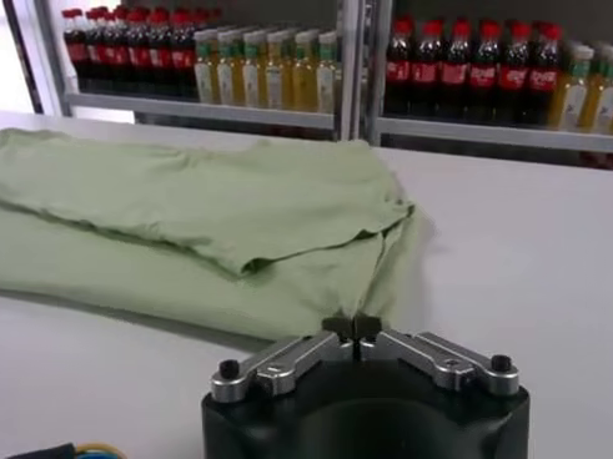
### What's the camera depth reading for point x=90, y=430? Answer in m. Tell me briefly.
It's about 0.218 metres away.

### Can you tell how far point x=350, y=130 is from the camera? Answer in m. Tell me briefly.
Around 1.048 metres.

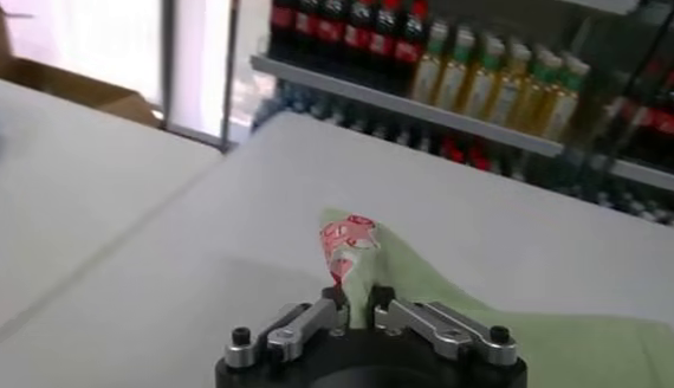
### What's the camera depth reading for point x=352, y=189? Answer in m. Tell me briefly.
It's about 0.439 metres away.

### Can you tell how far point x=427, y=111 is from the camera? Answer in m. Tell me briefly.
Around 1.054 metres.

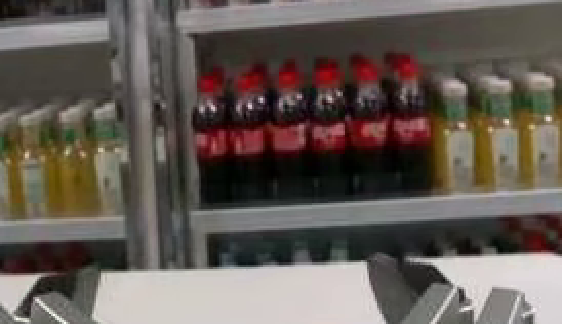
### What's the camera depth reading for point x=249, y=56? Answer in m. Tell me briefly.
It's about 1.454 metres away.

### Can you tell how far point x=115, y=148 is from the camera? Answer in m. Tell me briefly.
Around 1.224 metres.

